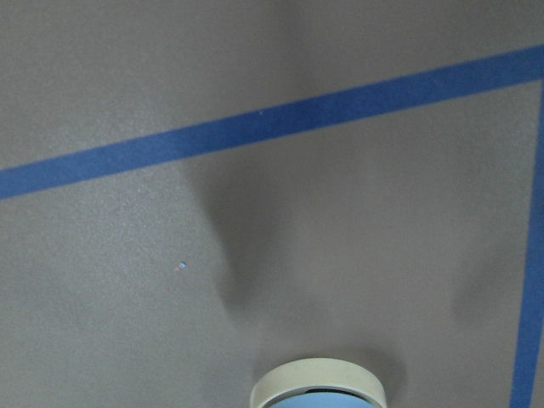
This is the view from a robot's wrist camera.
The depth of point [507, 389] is 198mm.
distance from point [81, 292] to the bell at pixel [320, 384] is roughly 111mm
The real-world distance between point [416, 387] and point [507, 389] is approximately 46mm.
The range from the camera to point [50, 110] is 128mm.
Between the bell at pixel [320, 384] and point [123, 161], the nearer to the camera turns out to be point [123, 161].
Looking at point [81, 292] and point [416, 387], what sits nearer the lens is point [81, 292].
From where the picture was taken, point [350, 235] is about 151mm away.
